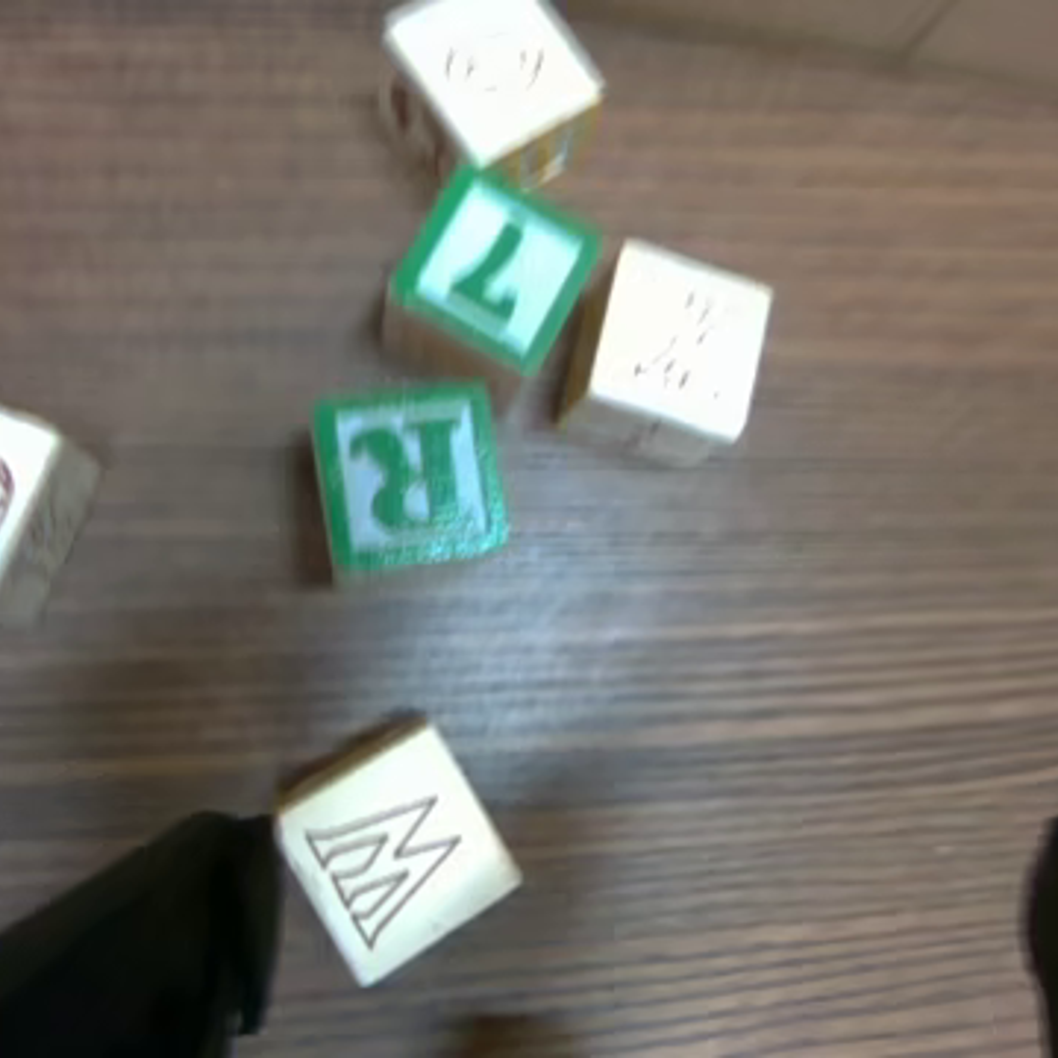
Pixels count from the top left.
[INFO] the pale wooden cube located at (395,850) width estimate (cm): 3.0
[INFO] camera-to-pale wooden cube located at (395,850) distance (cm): 15.5
